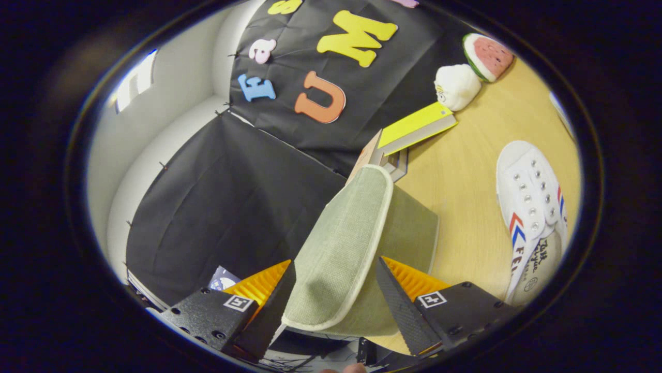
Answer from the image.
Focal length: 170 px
What distance is the desk at x=465, y=197 from the camera at? I need it in mm. Roughly is fine. Number only. Answer: 223
Looking at this photo, would you say the surface at x=290, y=156 is nearer to the camera than the yellow card box at x=414, y=127? Answer: no
What distance is the surface at x=238, y=80 from the camera at? I need it in mm. Roughly is fine. Number only. Answer: 920
Find the depth of the surface at x=297, y=156. I need it in mm. Roughly is fine. Number only. Answer: 1199
How far back from the lens is the surface at x=406, y=145? I need it in mm. Roughly is fine. Number only. Answer: 459
From this vantage point, how far off is the surface at x=306, y=129? I need it in mm. Roughly is fine. Number only. Answer: 1095
Which is at less depth: the surface at x=294, y=239 or the surface at x=258, y=148? Answer: surface at x=294, y=239
